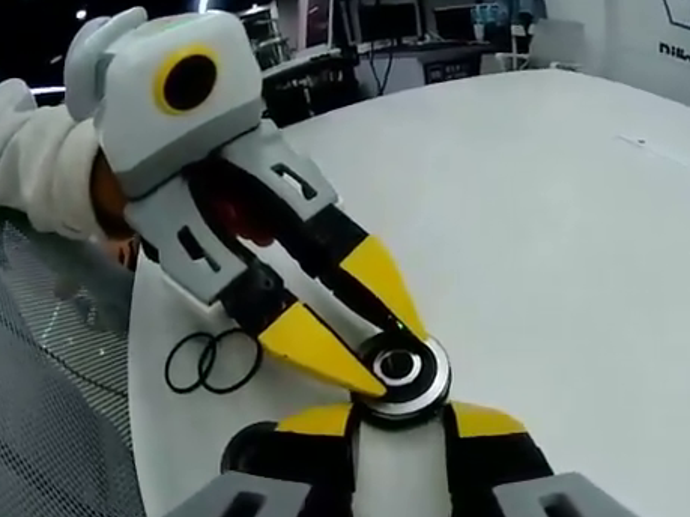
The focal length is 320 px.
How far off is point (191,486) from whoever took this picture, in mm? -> Approximately 114 millimetres.
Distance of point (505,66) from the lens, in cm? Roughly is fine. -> Approximately 174 centimetres.
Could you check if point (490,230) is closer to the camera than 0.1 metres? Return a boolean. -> False
